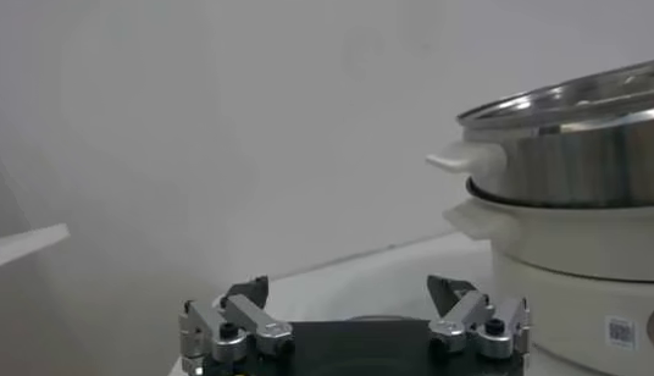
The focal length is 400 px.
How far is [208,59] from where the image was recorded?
649mm

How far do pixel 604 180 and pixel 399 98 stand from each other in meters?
0.43

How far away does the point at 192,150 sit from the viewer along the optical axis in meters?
0.68

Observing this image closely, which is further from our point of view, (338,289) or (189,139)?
(189,139)

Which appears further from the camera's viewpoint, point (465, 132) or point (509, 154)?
point (465, 132)

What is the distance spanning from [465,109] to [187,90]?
46.5cm

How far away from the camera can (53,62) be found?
642 millimetres

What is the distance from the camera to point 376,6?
2.109 ft

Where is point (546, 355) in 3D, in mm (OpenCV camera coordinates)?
(196, 150, 354)

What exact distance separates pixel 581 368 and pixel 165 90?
65.5 centimetres

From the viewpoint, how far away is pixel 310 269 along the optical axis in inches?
28.39

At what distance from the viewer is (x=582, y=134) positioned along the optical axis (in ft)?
0.88

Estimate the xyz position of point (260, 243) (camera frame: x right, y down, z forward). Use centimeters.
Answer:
(-11.8, 9.8, 71.0)

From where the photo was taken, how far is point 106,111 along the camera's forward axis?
659 millimetres

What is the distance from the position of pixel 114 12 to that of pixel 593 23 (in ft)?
2.55

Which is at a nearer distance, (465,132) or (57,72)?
(465,132)

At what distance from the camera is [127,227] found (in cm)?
69.7
